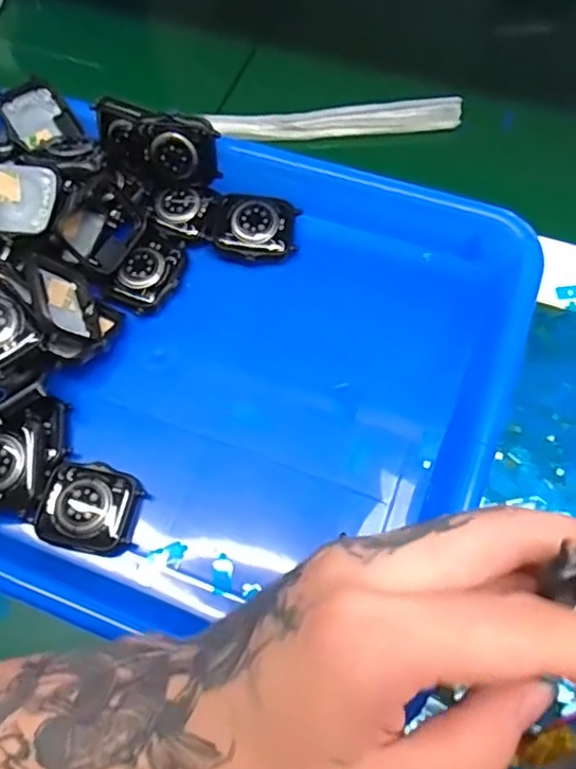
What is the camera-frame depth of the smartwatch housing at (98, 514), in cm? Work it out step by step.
Edge pixels: (44, 491), (135, 528)
Physical span parallel to the image plane ~ 4.5 cm
Apparent span = sqrt((135 - 44)**2 + (528 - 491)**2) = 98 px
Focal length ~ 620 px
Distance from the camera = focal length * physical span / apparent span = 620 * 4.5 / 98 = 28.5 cm
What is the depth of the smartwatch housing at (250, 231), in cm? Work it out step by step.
Edge pixels: (214, 227), (294, 227)
Physical span parallel to the image plane ~ 4.4 cm
Apparent span = 294 - 214 = 80 px
Distance from the camera = focal length * physical span / apparent span = 620 * 4.4 / 80 = 34.1 cm
